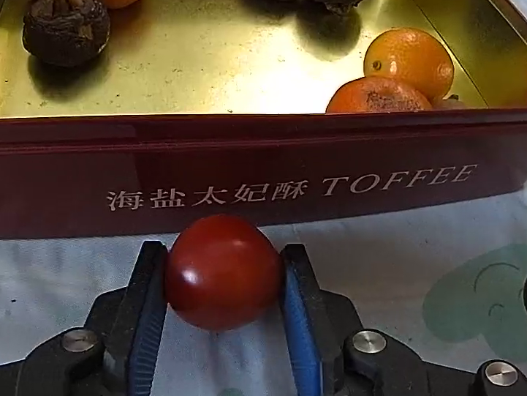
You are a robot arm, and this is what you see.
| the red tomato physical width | 0.029 meters |
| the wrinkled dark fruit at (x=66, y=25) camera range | 0.168 meters |
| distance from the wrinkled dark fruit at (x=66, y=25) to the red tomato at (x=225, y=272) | 0.117 meters |
